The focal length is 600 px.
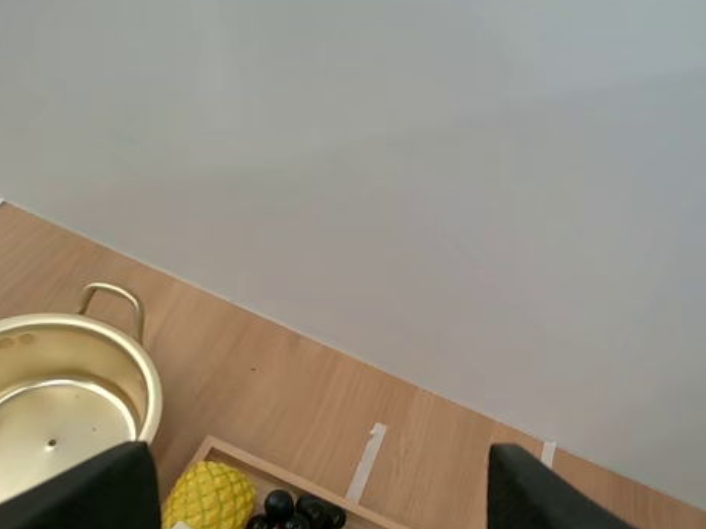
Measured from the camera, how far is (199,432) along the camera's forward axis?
0.508m

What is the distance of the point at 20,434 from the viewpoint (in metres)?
0.462

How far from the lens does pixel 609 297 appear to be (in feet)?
1.394

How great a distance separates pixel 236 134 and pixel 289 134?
0.047m

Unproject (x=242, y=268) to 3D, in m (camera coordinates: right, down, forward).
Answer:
(-0.102, 0.004, 0.564)

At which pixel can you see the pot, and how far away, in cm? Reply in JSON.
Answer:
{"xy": [25, 415], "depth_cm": 47.2}

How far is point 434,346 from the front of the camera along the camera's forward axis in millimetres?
536

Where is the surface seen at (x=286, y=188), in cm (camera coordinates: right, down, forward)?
(-5.1, -5.9, 47.7)

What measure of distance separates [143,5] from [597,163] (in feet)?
1.032

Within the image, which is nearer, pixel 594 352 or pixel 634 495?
pixel 594 352

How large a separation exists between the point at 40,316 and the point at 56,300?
0.103 metres

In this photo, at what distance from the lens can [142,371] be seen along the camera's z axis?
45.8 centimetres

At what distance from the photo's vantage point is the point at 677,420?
0.482m

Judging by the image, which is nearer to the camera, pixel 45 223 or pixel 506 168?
pixel 506 168

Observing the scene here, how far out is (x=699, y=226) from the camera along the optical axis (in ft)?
1.189

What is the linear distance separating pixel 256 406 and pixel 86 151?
0.878ft

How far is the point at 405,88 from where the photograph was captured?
381 millimetres

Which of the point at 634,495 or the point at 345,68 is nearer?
the point at 345,68
